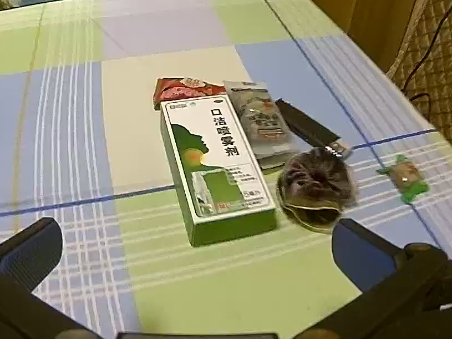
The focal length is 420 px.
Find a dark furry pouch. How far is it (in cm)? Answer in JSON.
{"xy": [314, 188], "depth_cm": 26.7}
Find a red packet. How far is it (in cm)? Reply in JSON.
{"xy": [181, 89], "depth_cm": 36.5}
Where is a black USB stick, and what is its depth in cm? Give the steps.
Pixel: (311, 125)
Edge pixels: (279, 110), (348, 155)
Size in pixels = √((348 − 279)² + (155 − 110)²) = 82 px
Real size ≈ 7.3 cm
Depth = focal length × real size ÷ size in pixels = 420 × 7.3 ÷ 82 = 37.4 cm
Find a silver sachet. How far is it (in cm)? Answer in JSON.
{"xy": [262, 122], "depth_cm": 32.7}
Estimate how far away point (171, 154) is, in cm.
30.9
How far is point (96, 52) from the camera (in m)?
0.434
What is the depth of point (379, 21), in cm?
90.2
